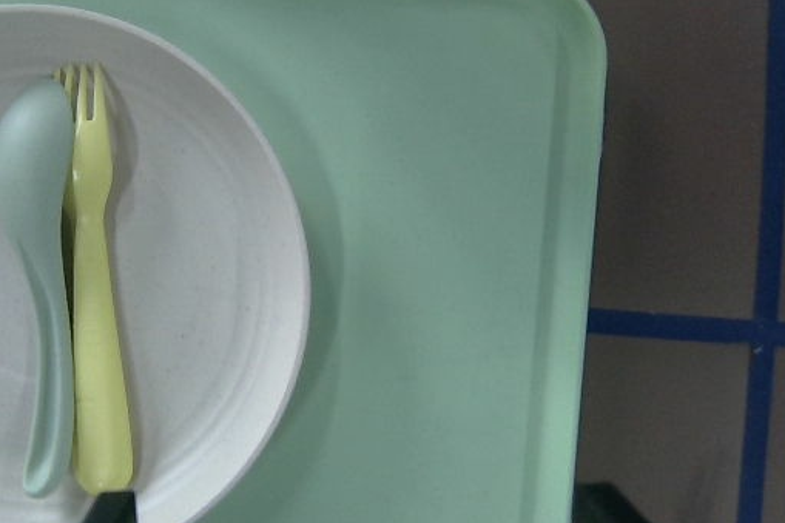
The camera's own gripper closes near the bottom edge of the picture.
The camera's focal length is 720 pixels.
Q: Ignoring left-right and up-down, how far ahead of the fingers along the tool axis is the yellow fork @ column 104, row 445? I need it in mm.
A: 107 millimetres
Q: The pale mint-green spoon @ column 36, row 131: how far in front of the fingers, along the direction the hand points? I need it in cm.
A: 11.6 centimetres
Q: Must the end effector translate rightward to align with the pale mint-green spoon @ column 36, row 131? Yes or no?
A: No
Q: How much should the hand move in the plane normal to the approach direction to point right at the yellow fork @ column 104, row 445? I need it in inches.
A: Left 3.4 inches and down 1.1 inches
